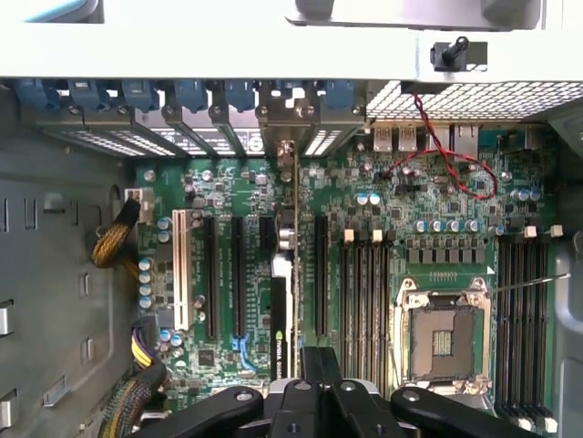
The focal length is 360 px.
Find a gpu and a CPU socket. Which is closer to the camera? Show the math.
Gpu: at (282, 310), depth ≈ 20.1 cm
CPU socket: at (442, 338), depth ≈ 27.7 cm
Depths: 20.1 < 27.7
Answer: gpu
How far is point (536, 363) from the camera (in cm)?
28.1
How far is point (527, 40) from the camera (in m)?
0.12
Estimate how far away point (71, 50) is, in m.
0.11
